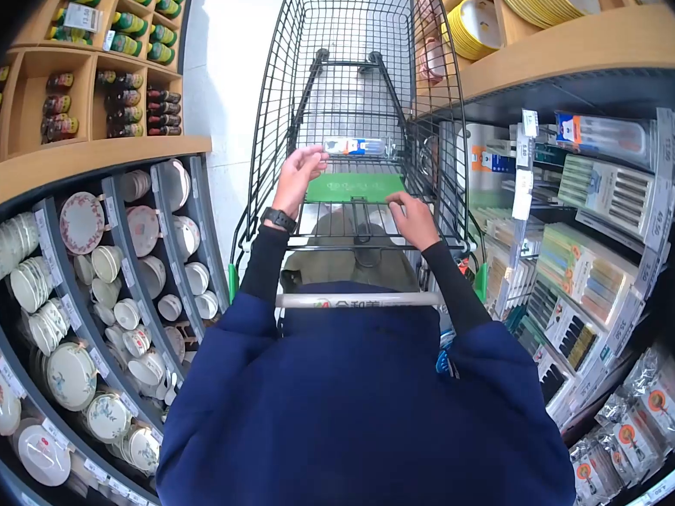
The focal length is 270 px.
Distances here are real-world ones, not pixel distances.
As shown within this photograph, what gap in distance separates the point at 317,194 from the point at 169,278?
2.927ft

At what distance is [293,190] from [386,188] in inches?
14.18

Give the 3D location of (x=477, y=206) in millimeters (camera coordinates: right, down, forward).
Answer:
(531, -184, 911)

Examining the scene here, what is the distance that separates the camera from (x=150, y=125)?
0.94 meters

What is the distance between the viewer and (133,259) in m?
0.77

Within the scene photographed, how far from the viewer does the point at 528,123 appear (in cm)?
40.2

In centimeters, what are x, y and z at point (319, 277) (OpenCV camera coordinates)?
(-4.3, 5.9, 65.4)

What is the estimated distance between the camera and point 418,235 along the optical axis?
0.45 metres

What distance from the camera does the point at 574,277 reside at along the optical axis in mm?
368

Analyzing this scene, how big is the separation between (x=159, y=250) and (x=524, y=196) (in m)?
1.36

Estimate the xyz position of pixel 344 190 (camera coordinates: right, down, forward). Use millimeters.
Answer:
(17, -163, 687)

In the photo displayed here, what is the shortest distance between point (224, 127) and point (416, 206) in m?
1.19

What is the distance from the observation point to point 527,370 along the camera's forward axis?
286 millimetres

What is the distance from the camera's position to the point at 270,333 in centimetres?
39.9

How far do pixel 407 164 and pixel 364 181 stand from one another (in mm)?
290

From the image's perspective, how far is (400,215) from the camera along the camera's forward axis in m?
0.48

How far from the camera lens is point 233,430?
19.0 cm

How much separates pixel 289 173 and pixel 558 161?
645mm
